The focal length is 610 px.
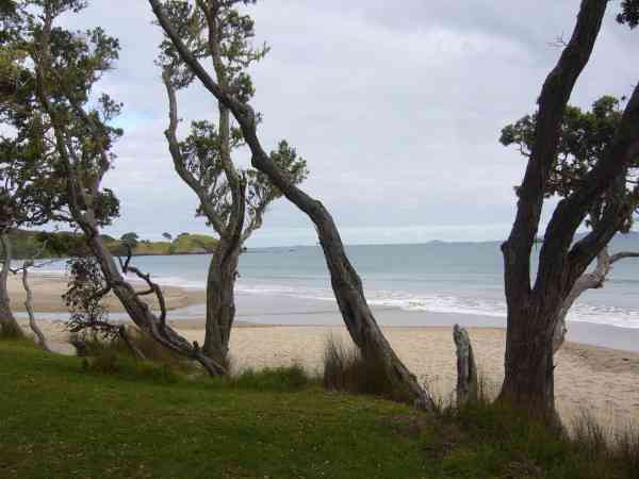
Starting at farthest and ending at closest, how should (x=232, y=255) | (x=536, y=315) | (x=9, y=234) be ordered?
(x=9, y=234)
(x=232, y=255)
(x=536, y=315)

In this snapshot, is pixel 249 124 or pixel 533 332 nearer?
pixel 533 332

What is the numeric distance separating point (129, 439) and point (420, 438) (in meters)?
2.42

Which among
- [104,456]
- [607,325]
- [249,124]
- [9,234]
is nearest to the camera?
[104,456]

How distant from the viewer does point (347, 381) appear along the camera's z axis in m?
7.52

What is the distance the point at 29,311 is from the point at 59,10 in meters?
6.15

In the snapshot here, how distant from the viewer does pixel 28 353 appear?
362 inches

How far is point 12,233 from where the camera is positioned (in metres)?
13.4

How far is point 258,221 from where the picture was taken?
1251 centimetres

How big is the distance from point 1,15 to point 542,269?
9.64 m

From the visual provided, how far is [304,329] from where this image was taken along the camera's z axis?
20.9 m

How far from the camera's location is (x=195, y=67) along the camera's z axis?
305 inches

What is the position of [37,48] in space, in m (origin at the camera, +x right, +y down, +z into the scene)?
(-5.13, -3.48, 11.11)

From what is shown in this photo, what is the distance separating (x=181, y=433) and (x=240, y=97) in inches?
306

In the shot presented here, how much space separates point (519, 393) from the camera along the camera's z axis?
19.5 feet

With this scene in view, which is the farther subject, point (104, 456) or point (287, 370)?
point (287, 370)

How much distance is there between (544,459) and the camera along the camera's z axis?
4.78 m

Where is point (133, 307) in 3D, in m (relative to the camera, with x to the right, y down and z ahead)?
(-2.77, 1.01, 9.09)

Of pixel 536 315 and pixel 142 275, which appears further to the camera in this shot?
pixel 142 275

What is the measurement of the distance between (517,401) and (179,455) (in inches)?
126

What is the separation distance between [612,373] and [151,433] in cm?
1198

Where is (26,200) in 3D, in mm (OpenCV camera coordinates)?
(-5474, -725, 11383)

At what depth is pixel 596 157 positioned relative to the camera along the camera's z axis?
34.4 ft
